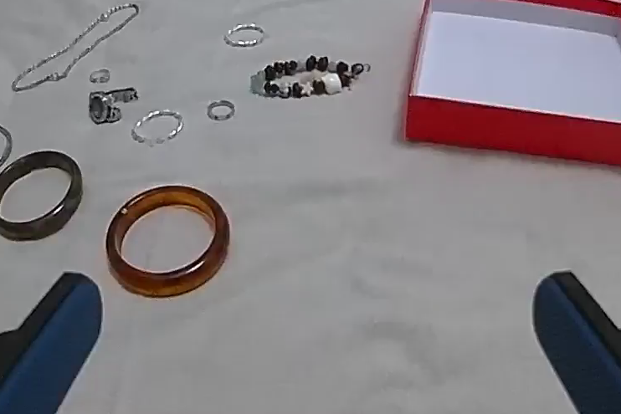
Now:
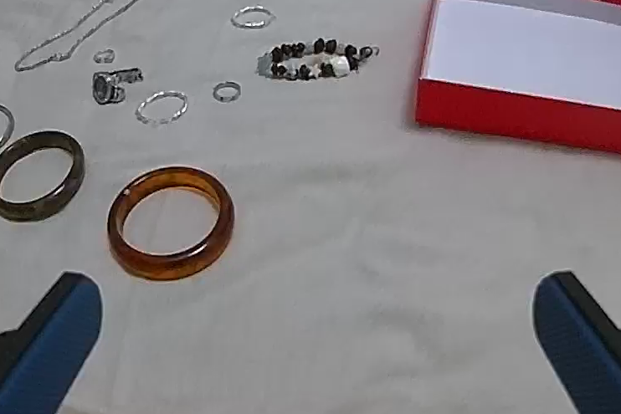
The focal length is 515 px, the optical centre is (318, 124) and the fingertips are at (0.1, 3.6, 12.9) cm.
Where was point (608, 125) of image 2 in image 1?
[597, 137]
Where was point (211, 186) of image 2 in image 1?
[206, 204]
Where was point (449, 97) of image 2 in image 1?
[440, 113]
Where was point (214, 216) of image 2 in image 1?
[210, 234]
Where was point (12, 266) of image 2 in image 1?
[12, 283]
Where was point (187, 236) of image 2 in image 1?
[184, 253]
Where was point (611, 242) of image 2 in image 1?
[603, 254]
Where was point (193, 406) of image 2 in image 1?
out of view
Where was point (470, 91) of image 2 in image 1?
[460, 106]
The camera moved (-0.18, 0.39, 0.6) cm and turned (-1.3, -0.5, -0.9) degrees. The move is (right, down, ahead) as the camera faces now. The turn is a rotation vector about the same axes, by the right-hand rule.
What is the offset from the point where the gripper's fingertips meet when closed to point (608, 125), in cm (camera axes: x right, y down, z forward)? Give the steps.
Same point in image 1: (597, 137)
Lens distortion: too large to triangulate
Depth: about 29.8 cm
Right of the camera: about 19.0 cm
Down from the camera: about 0.1 cm
Offset = (right, down, depth) - fingertips = (19.0, 0.1, 29.8) - (0.1, 3.6, 12.9) = (18.9, -3.5, 16.9) cm
Would the fingertips close on that exact spot? no
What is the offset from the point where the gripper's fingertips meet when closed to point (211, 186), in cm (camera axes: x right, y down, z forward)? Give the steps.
Same point in image 1: (206, 204)
Lens distortion: small
With the camera's turn undone = (206, 204) rotated by (1.3, 0.5, 0.9) degrees = (210, 190)
Shift in y = 190 - 186 = 4 px, too small to triangulate
Depth: about 29.6 cm
Right of the camera: about -6.3 cm
Down from the camera: about 3.6 cm
Offset = (right, down, depth) - fingertips = (-6.3, 3.6, 29.6) - (0.1, 3.6, 12.9) = (-6.4, 0.0, 16.7) cm
Would the fingertips close on that exact spot? no
